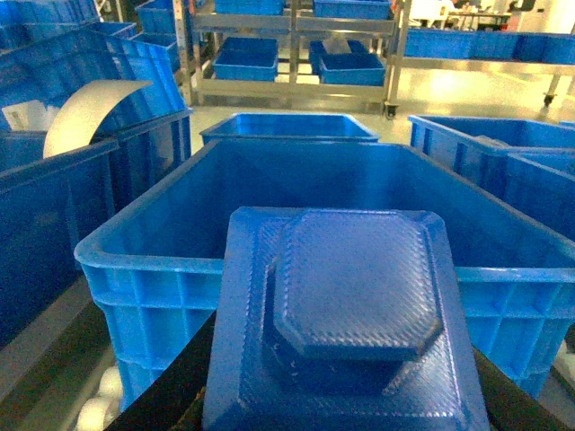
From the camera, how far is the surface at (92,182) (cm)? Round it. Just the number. 51
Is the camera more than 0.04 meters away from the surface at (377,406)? Yes.
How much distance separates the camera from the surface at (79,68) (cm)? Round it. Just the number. 57
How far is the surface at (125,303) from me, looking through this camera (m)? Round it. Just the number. 0.20
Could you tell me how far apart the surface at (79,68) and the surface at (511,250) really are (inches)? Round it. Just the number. 25
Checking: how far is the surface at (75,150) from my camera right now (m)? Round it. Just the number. 0.46
